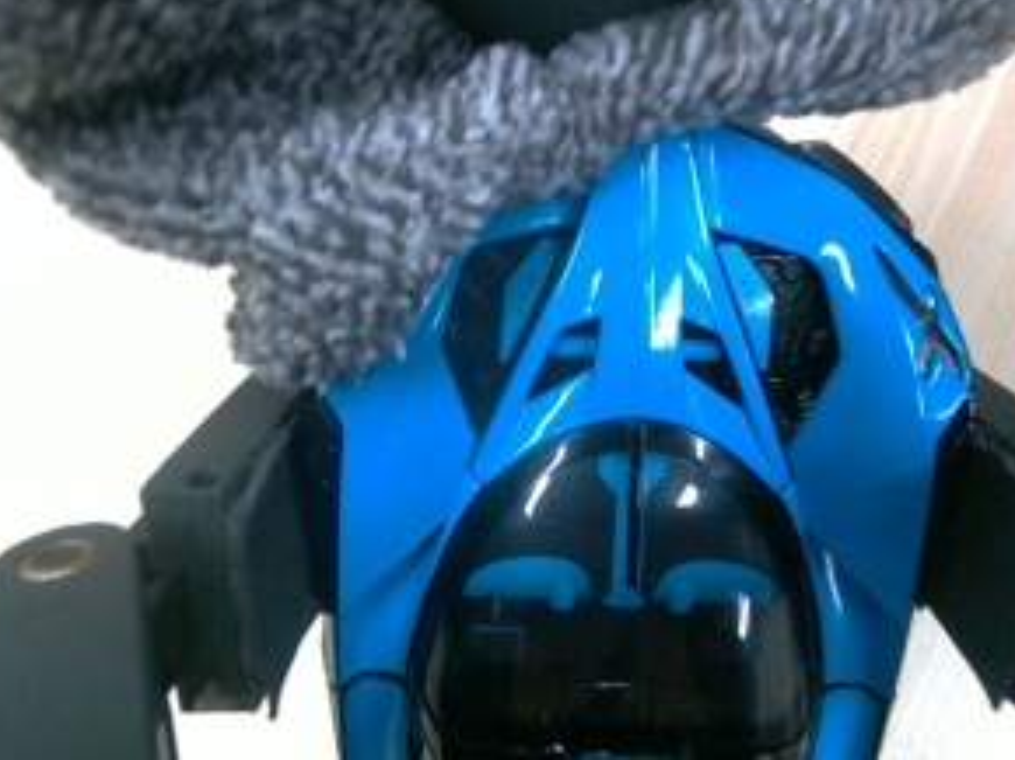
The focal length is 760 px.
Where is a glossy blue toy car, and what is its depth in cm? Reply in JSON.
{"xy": [631, 457], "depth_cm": 6.8}
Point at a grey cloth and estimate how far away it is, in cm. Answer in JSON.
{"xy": [239, 99], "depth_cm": 6.3}
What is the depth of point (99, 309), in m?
0.19
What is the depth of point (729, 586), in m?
0.07
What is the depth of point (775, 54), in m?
0.07
